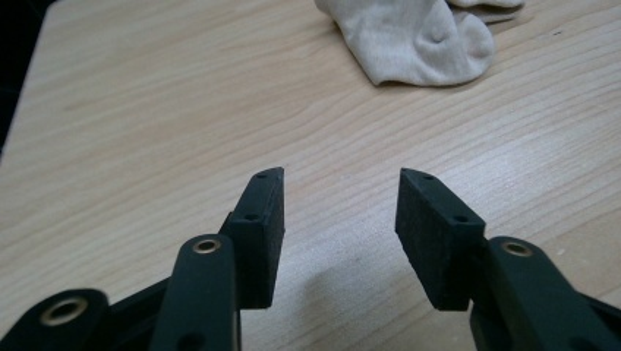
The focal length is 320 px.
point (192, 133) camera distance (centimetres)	19.1
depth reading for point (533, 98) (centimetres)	16.2
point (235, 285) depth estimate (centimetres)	5.8
